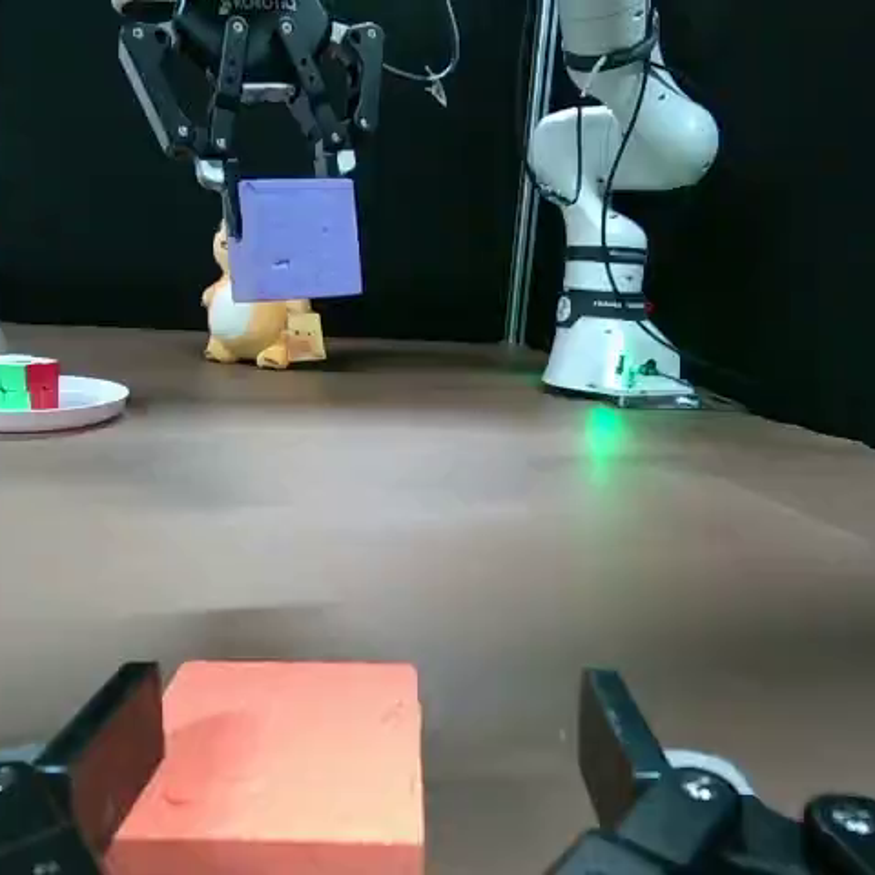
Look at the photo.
**Question:** Using the usual image convention with the origin at the top-left corner, which has a smaller row index: the orange block at 290,773 or the purple block at 298,250?
**Answer:** The purple block

**Question:** Would you be wrong to say the purple block at 298,250 is in neither the centre nor the left of the picture?
**Answer:** Yes

